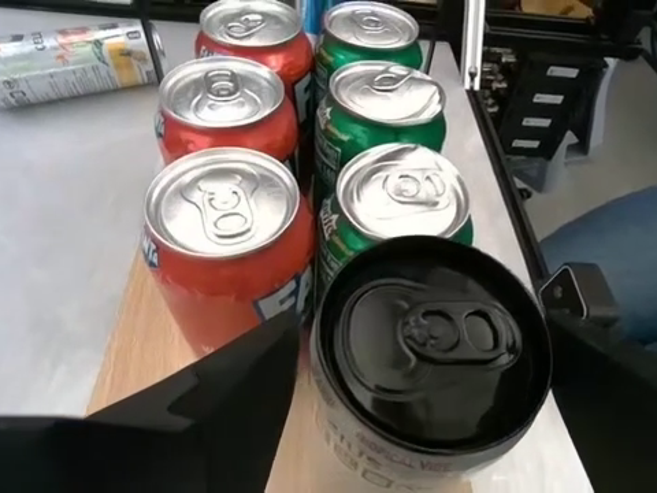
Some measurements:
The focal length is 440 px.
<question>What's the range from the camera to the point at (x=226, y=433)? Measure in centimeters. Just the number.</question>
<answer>6.8</answer>
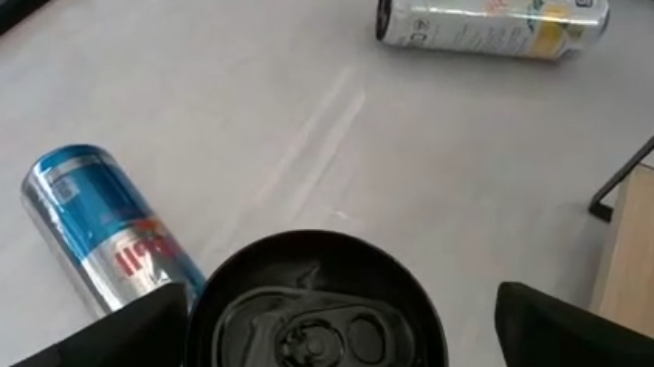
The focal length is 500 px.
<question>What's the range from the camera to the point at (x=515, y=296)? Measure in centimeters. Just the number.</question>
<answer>9.9</answer>
